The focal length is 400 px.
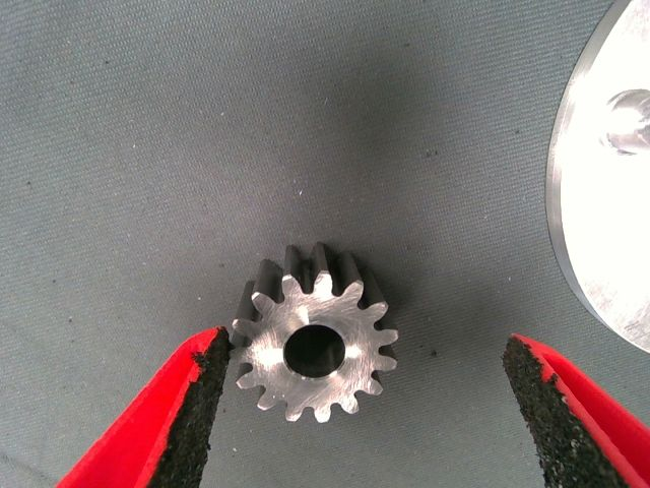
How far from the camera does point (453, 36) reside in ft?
0.330

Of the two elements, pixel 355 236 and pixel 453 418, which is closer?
pixel 355 236

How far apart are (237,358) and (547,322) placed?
9.9cm

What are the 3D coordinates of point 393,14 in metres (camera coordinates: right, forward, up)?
(0.015, 0.098, 0.058)

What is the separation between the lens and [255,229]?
11.1cm

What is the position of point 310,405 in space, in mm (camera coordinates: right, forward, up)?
(-5, 100, -40)

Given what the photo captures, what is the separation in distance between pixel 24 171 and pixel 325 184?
3.10 inches

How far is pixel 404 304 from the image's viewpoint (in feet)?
0.401

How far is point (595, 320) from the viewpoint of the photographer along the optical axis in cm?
12.9

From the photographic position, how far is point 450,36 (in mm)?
101

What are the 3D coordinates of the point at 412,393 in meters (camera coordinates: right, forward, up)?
(0.027, 0.131, -0.048)

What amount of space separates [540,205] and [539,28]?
48mm

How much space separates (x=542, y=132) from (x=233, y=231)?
0.300 ft

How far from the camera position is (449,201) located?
0.114 meters

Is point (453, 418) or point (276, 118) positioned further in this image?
point (453, 418)

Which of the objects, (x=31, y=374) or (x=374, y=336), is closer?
(x=374, y=336)

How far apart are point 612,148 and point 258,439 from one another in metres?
0.136

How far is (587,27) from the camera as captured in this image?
0.103 meters

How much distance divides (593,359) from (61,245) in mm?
170

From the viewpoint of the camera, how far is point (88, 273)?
0.111 m

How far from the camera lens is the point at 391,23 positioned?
0.099 m
